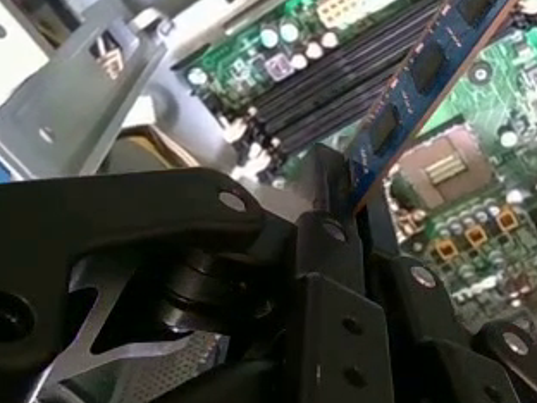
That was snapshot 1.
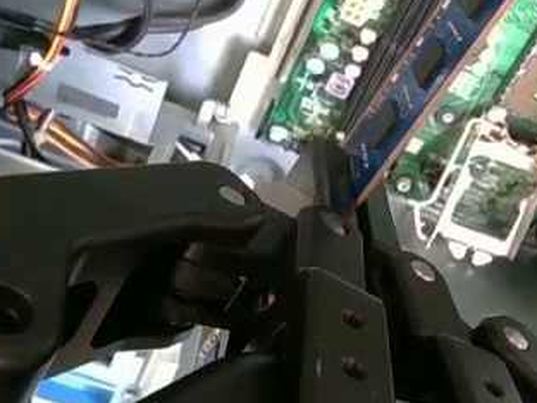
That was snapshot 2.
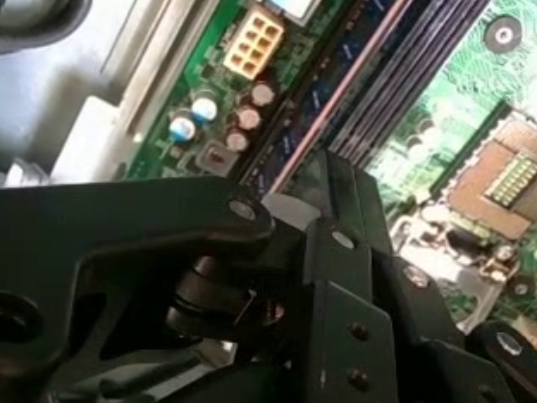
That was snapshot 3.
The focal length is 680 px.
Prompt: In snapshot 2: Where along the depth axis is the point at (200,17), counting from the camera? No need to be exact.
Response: Seen from the camera, the point at (200,17) lies at a depth of 322 mm.

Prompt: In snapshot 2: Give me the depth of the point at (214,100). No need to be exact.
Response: The point at (214,100) lies at roughly 349 mm from the camera.

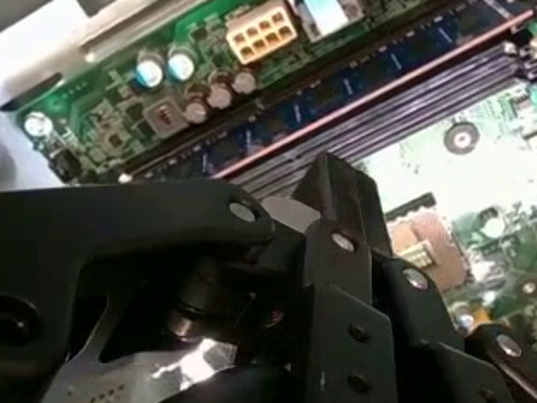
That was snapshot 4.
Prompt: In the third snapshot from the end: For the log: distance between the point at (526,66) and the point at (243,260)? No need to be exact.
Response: From the point at (526,66) to the point at (243,260) it is 246 mm.

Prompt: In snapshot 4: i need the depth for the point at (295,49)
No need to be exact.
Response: The point at (295,49) is at a depth of 206 mm.

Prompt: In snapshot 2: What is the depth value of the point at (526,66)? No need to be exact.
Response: The distance from the camera to the point at (526,66) comes out to 312 mm.

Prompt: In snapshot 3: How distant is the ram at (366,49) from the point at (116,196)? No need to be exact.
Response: Measured point to point, the point at (116,196) and the ram at (366,49) are 98 mm apart.

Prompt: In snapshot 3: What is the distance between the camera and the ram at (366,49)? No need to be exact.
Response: The range from the camera to the ram at (366,49) is 177 mm.

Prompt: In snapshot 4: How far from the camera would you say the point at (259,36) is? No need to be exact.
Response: The point at (259,36) has a depth from the camera of 195 mm.

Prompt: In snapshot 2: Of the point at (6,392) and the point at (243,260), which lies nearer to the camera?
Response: Between the point at (6,392) and the point at (243,260), the one more in the foreground is the point at (6,392).

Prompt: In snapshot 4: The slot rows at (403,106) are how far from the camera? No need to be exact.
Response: Looking through the camera, the slot rows at (403,106) are about 213 mm away.

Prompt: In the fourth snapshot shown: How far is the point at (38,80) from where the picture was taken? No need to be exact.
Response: Measured from the camera, the point at (38,80) is 223 mm away.

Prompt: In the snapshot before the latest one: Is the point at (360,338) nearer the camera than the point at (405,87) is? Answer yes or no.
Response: yes

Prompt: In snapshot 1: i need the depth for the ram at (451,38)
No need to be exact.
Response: Looking through the camera, the ram at (451,38) is about 126 mm away.

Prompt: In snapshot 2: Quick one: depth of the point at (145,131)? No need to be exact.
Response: The distance from the camera to the point at (145,131) is 301 mm.

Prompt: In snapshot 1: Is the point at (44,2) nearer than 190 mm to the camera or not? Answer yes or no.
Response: no

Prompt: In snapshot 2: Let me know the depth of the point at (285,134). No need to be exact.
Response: The point at (285,134) is at a depth of 344 mm.

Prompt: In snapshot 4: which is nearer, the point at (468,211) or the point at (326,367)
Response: Checking the point at (468,211) against the point at (326,367), the one with less depth is the point at (326,367).

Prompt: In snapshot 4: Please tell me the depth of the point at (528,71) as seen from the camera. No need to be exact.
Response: The point at (528,71) appears at a camera distance of 198 mm.

